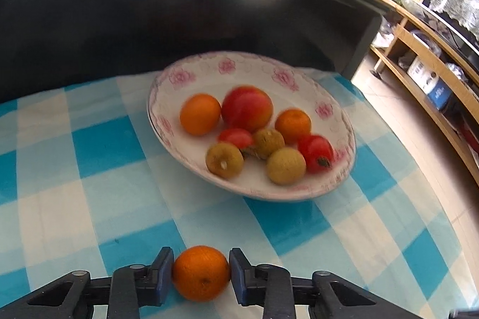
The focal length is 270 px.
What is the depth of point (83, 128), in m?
0.218
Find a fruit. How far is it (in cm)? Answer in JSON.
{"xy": [246, 108], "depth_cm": 19.8}
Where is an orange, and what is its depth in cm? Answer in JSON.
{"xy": [200, 270], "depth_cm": 12.9}
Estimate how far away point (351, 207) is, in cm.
20.7
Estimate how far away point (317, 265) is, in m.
0.178
